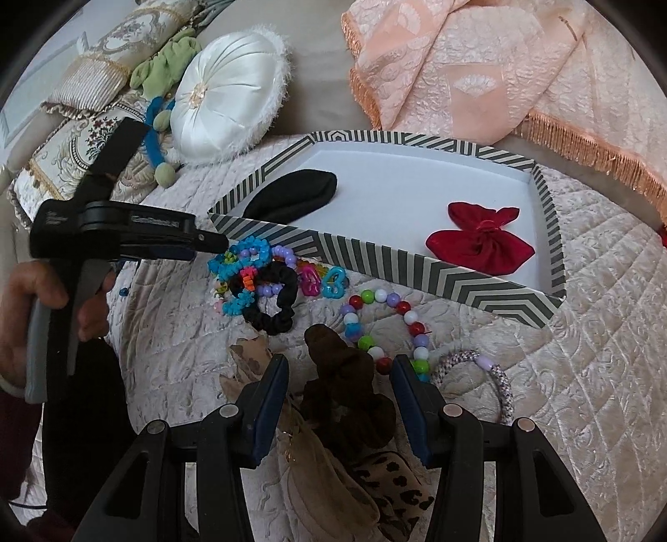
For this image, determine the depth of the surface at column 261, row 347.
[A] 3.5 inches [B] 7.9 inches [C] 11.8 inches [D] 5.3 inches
D
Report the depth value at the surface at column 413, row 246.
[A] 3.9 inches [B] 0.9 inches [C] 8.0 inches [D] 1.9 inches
C
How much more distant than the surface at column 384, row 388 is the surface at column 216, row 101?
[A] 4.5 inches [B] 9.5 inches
B
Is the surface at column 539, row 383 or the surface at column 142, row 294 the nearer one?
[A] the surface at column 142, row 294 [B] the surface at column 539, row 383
B
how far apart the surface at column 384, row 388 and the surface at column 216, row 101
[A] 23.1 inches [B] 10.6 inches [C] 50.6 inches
A
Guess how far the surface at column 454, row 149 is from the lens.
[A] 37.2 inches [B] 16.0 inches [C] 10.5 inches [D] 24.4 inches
C
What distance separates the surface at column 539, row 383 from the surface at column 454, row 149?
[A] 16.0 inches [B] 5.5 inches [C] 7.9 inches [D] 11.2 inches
D
